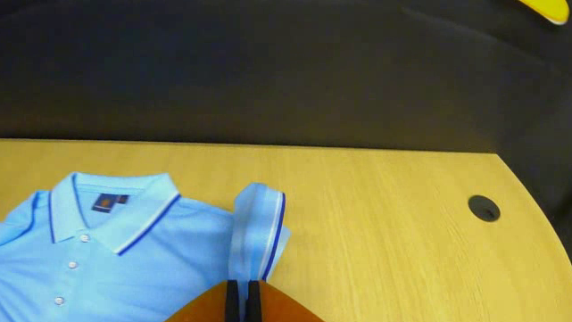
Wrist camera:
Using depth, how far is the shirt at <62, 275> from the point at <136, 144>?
Approx. 23.0 cm.
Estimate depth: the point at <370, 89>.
Approx. 30.9 cm.
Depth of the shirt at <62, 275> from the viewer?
Approx. 18.5 cm.
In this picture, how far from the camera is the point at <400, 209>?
Approx. 29.2 cm.
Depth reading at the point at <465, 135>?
Approx. 37.0 cm.
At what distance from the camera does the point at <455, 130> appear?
Approx. 36.2 cm.
